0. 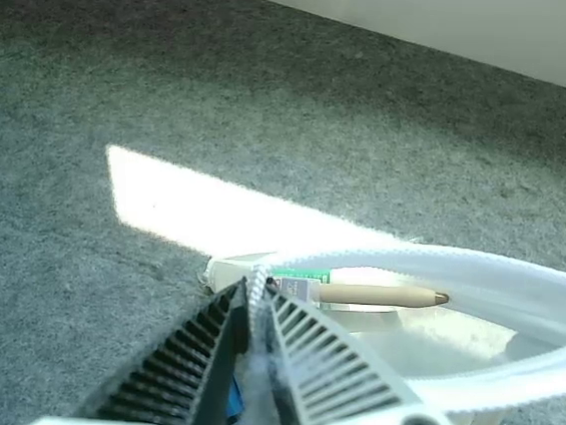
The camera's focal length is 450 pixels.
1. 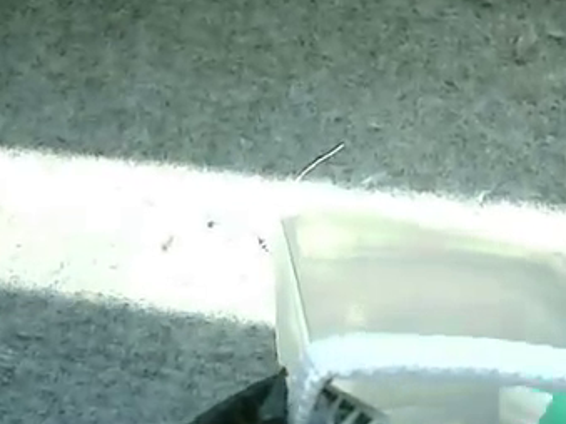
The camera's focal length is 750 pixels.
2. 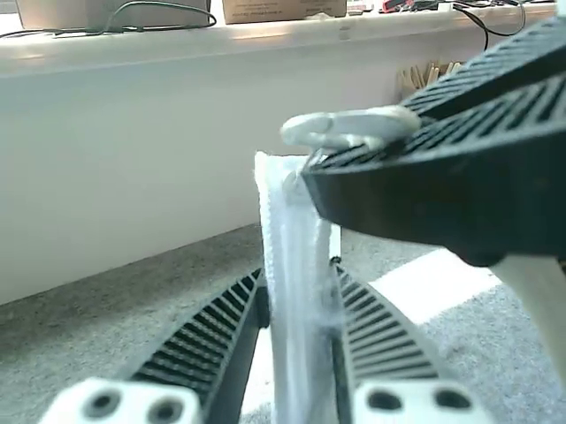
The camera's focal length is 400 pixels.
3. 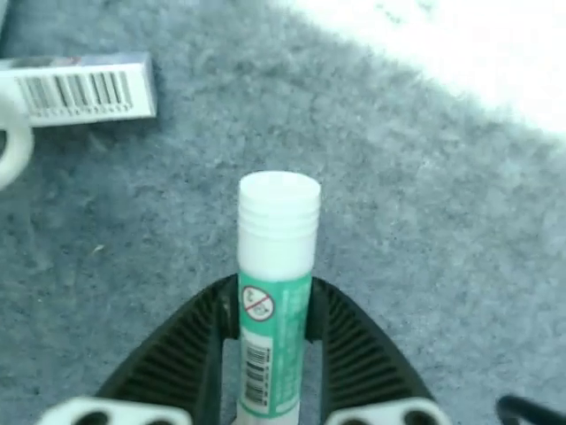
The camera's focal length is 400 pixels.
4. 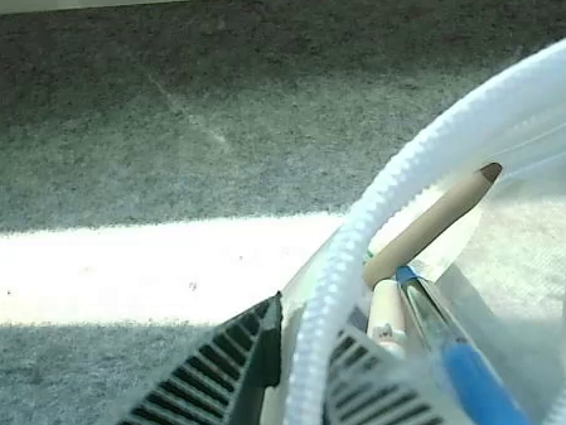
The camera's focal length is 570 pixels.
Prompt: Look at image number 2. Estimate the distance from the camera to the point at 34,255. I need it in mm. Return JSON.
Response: {"value_mm": 451}

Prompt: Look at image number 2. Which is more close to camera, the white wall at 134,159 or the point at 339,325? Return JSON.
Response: {"value": "point at 339,325"}

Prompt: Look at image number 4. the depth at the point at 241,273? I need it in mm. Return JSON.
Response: {"value_mm": 289}

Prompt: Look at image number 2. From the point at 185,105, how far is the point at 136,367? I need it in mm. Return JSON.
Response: {"value_mm": 431}

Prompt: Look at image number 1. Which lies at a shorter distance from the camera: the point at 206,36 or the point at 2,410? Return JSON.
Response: {"value": "point at 2,410"}

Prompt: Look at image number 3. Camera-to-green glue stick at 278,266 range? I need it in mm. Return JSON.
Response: {"value_mm": 107}

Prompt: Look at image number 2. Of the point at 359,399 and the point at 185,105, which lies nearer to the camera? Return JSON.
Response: {"value": "point at 359,399"}

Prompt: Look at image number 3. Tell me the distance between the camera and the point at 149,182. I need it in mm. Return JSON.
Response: {"value_mm": 142}

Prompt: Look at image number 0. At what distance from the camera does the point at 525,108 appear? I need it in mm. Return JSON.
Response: {"value_mm": 420}

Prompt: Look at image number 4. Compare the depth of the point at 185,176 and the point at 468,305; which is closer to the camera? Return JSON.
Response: {"value": "point at 468,305"}

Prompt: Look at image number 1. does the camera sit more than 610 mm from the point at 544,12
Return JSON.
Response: {"value": false}

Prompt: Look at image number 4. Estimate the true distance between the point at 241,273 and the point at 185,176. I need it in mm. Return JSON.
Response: {"value_mm": 70}

